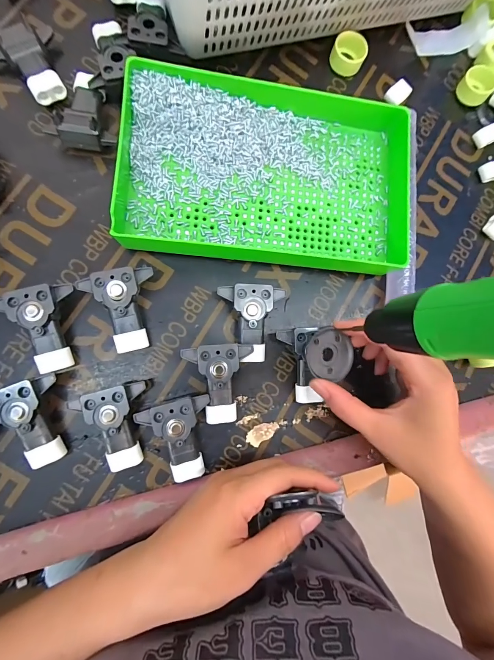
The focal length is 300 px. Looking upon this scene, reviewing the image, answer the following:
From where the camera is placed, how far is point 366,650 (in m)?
0.168

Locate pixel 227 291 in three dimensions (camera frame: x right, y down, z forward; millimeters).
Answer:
(-17, -33, 255)

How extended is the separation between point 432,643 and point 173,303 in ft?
0.934

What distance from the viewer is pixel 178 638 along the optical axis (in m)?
0.175

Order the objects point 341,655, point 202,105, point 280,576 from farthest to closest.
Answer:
point 202,105, point 280,576, point 341,655

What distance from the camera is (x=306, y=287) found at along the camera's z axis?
11.15 inches

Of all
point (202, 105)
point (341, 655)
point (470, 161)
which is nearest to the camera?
point (341, 655)

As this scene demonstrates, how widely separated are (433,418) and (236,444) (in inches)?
5.99

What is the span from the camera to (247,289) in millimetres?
248

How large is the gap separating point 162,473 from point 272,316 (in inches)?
6.47

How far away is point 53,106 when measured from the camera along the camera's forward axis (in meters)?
0.260

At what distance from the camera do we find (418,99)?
320mm

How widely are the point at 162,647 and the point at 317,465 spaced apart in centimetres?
15.4

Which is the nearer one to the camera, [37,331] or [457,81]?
[37,331]

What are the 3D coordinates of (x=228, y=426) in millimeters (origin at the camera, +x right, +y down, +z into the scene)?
(-16, 84, 262)

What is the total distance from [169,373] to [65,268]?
0.125 m

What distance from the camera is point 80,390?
0.246m

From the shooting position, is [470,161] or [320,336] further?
[470,161]

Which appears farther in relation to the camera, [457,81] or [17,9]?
[457,81]

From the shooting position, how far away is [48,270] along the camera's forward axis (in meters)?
0.252

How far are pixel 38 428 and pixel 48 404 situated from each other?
21 millimetres

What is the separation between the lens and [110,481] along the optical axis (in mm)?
243

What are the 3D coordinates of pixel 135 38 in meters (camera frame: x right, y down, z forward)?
(-0.094, -0.247, 0.255)
